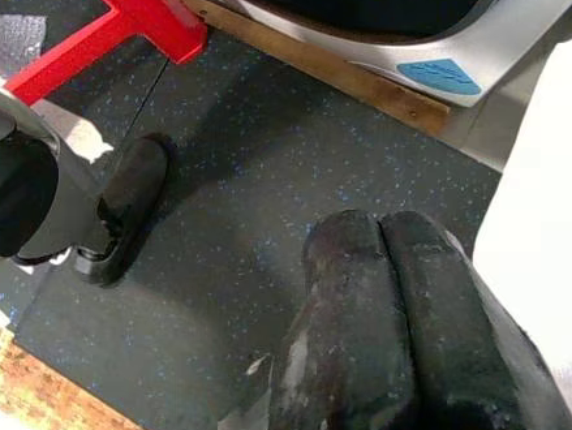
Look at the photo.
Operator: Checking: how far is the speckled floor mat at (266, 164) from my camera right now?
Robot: ~67.8 cm
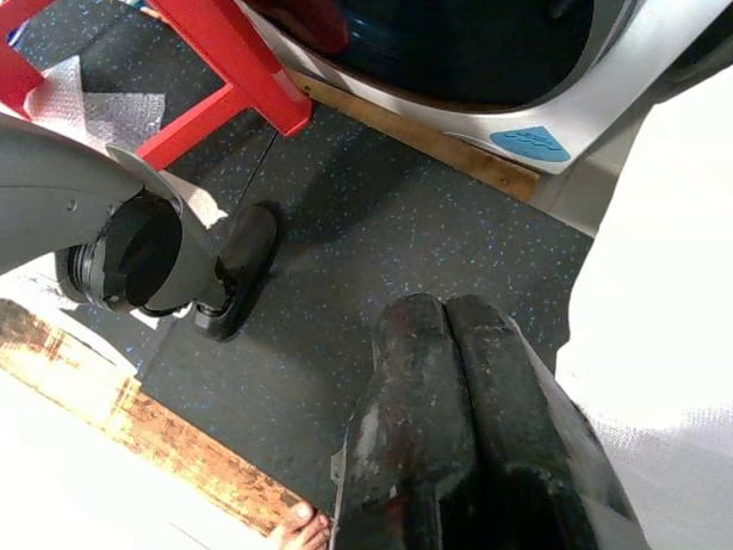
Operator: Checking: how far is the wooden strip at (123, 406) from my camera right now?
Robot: ~76.8 cm
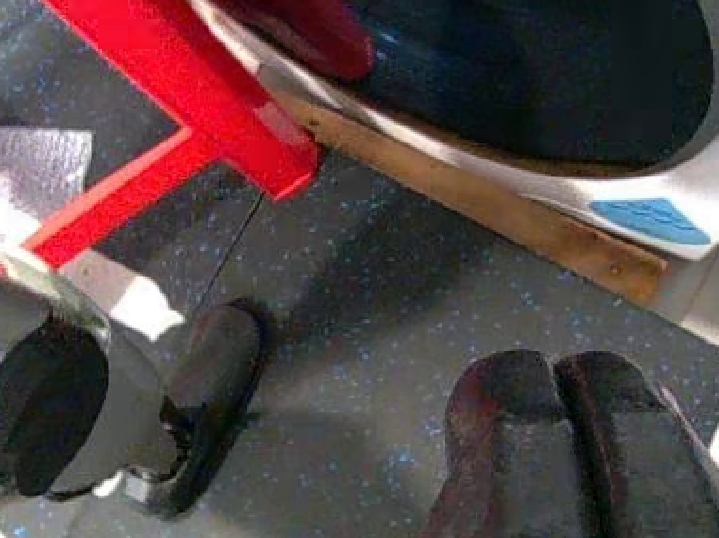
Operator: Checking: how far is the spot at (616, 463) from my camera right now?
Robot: ~6.4 cm
